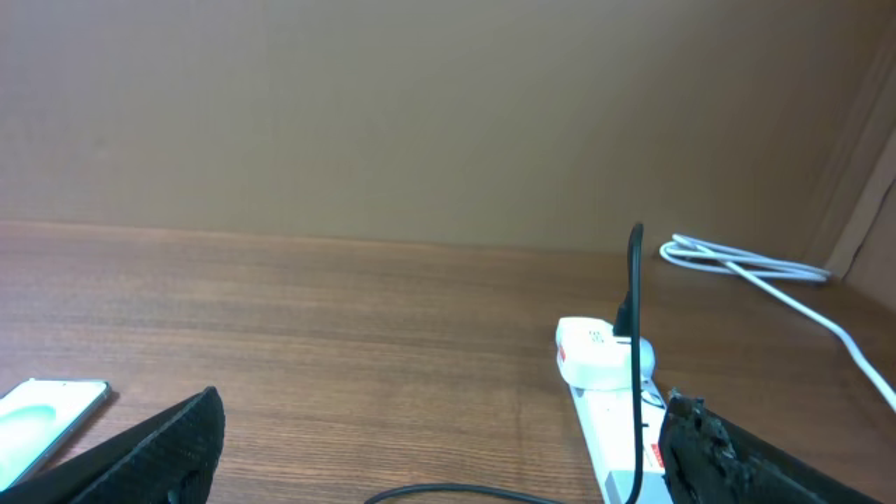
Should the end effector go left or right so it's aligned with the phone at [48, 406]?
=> left
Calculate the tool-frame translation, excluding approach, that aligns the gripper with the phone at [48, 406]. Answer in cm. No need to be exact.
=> 29 left and 17 down
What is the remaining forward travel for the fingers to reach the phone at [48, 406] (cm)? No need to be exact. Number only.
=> 17
